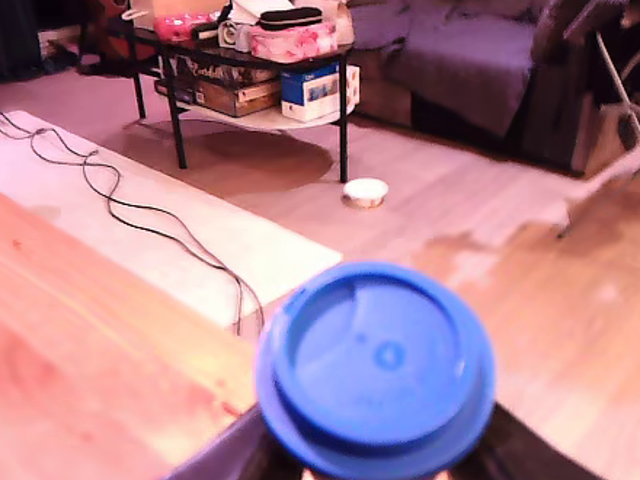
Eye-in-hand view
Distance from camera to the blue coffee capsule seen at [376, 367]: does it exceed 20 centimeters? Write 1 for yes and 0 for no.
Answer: 0
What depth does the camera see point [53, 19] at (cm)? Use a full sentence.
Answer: Point [53, 19] has a depth from the camera of 356.0 centimeters.
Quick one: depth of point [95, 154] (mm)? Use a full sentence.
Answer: Measured from the camera, point [95, 154] is 2503 millimeters away.
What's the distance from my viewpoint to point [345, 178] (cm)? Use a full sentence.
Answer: Measured from the camera, point [345, 178] is 226.5 centimeters away.
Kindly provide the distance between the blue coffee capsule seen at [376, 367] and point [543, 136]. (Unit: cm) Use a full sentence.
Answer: As the crow flies, the blue coffee capsule seen at [376, 367] to point [543, 136] is 236.2 centimeters.
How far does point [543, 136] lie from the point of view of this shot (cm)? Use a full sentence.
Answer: The distance between the lens and point [543, 136] is 229.2 centimeters.
